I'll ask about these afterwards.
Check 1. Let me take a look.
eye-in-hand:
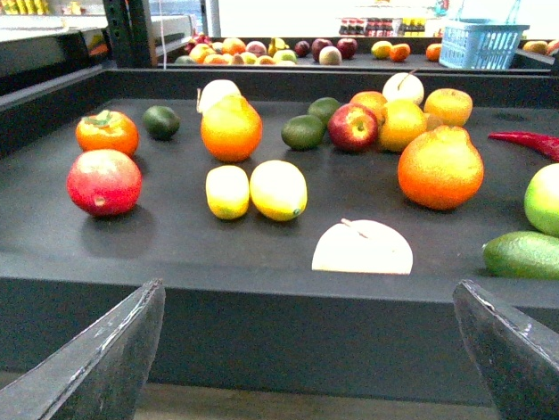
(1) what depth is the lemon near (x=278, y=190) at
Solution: 39.6 cm.
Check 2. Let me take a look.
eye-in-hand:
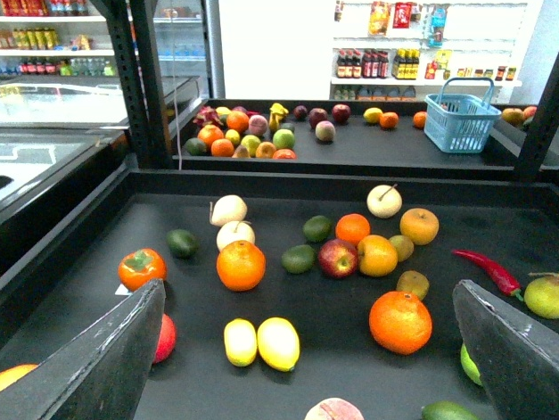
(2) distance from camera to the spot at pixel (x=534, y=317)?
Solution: Its depth is about 64.0 cm.
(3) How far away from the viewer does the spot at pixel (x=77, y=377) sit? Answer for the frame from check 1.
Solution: It's 6.3 cm away.
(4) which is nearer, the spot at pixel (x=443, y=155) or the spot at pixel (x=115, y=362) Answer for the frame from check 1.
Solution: Looks like the spot at pixel (x=115, y=362).
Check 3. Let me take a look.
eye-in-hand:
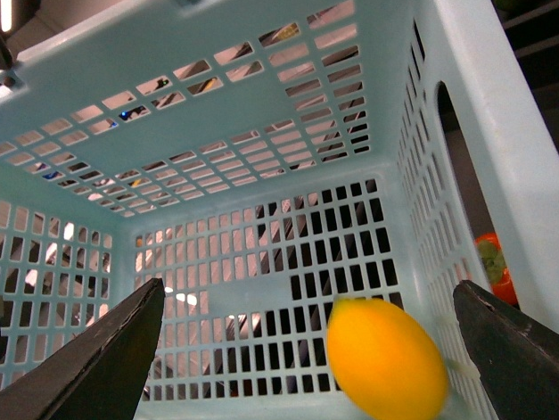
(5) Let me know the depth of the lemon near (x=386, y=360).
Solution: The lemon near (x=386, y=360) sits about 20.1 cm away.
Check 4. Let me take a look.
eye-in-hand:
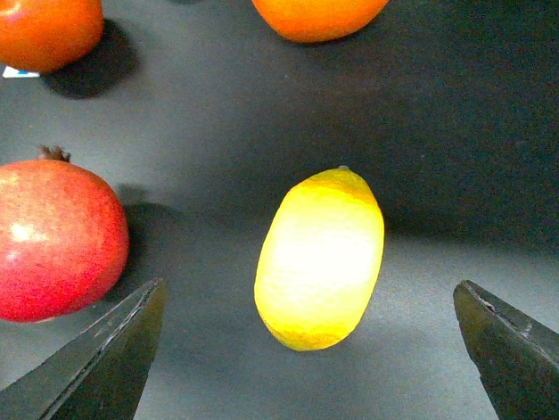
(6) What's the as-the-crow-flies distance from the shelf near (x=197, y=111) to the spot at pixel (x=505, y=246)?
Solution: I get 20.0 cm.
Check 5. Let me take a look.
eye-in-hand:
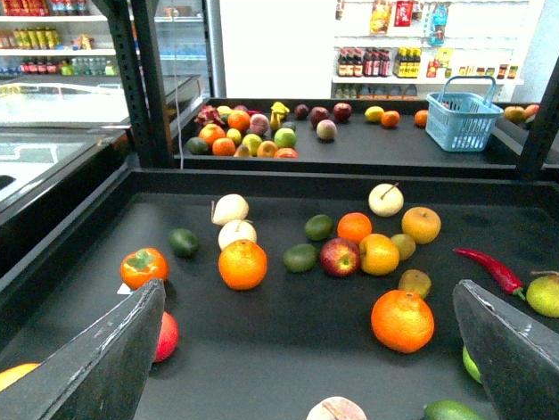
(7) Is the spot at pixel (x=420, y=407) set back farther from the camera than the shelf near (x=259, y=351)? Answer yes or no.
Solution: No.
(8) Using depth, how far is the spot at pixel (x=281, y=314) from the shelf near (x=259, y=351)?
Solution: About 8.8 cm apart.
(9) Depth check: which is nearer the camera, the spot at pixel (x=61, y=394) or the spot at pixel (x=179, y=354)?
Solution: The nearer one is the spot at pixel (x=61, y=394).
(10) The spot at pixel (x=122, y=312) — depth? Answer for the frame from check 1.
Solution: 8.1 cm.
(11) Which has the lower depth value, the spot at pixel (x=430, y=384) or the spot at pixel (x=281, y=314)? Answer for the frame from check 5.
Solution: The spot at pixel (x=430, y=384) is nearer.
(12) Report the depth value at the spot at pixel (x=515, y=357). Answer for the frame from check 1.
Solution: Around 7.7 cm.
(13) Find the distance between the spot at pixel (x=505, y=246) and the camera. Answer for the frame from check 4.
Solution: The camera is 17.8 cm from the spot at pixel (x=505, y=246).
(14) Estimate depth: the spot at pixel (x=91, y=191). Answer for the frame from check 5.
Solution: Roughly 92.0 cm from the viewpoint.
